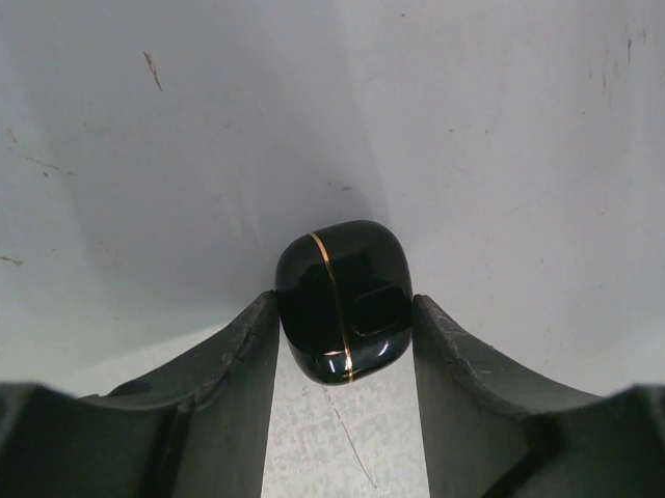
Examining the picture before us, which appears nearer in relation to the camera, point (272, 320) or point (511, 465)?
point (511, 465)

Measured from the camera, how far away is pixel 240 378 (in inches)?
3.60

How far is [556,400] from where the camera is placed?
0.204 feet

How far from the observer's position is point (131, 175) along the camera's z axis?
0.425 ft

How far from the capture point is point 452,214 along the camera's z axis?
167mm

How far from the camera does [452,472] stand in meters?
0.09

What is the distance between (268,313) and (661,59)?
199 mm

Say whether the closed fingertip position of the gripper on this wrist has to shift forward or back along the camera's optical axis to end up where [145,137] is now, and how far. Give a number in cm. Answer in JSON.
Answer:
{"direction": "back", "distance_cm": 2.1}

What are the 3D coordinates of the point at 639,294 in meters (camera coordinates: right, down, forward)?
(0.153, 0.022, 0.213)

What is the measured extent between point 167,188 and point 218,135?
0.071ft

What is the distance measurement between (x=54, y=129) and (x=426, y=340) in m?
0.11

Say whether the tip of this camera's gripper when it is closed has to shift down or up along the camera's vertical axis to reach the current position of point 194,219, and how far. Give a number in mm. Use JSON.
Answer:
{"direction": "up", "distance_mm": 27}

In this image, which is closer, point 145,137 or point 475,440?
point 475,440

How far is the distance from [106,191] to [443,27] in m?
0.12

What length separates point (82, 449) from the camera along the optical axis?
0.04 meters

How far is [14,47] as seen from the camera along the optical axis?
0.12 meters

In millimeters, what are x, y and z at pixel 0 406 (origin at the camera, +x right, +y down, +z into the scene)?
(-25, 12, 35)

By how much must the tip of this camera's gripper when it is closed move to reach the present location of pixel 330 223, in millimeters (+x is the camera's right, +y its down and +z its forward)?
(-6, -27, 3)

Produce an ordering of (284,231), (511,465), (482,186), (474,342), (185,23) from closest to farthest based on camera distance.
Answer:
1. (511,465)
2. (474,342)
3. (185,23)
4. (284,231)
5. (482,186)

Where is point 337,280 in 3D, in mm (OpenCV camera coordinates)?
(1, 9, 130)

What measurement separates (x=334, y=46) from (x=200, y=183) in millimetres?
60

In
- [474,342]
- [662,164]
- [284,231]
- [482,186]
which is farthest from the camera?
[662,164]

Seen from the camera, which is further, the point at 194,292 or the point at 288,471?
the point at 288,471

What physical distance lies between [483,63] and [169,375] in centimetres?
14.4

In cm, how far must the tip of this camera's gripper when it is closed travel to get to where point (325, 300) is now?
2.1

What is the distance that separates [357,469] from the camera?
0.18 metres

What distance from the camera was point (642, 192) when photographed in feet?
0.65
